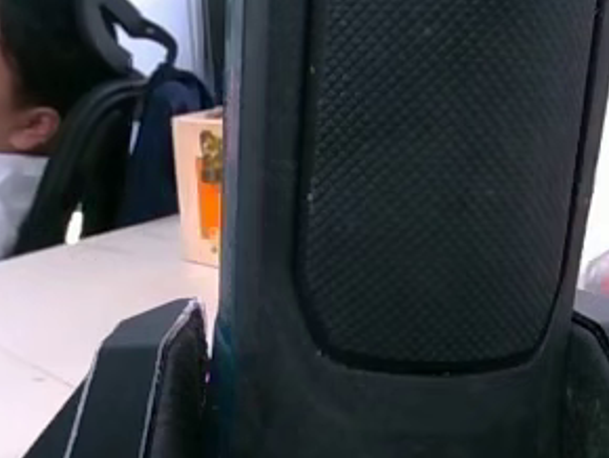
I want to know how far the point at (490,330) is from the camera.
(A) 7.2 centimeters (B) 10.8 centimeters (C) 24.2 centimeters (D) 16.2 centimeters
(A)
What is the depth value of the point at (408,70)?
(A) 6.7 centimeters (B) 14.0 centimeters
(A)
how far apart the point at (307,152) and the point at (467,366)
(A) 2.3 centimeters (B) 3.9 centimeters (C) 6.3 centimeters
(A)
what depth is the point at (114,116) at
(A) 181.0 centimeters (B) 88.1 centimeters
(B)
